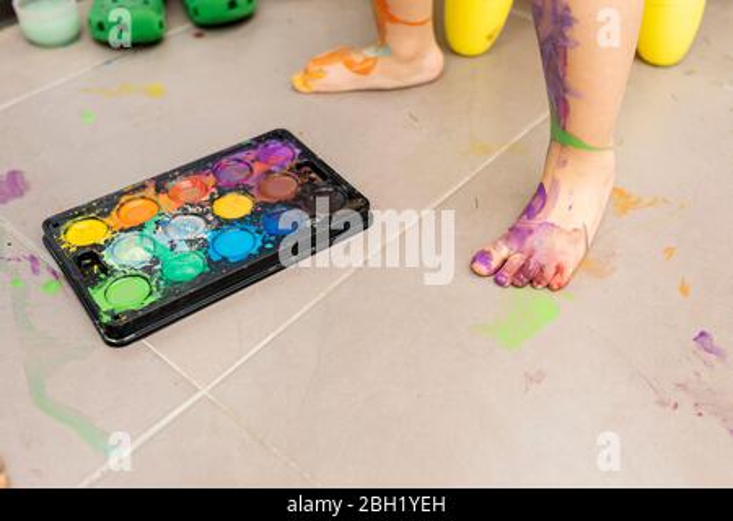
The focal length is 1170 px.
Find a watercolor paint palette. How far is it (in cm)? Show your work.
Pixel: (199, 232)
Endpoints: (69, 280), (346, 183)
Apparent span = sqrt((346 - 69)**2 + (280 - 183)**2) = 293 px
Actual span ~ 21.0 cm
Distance from the camera = focal length * actual span / apparent span = 1170 * 21.0 / 293 = 83.9 cm
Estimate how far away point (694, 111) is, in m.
0.96
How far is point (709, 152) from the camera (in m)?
0.92
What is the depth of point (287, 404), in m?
0.75
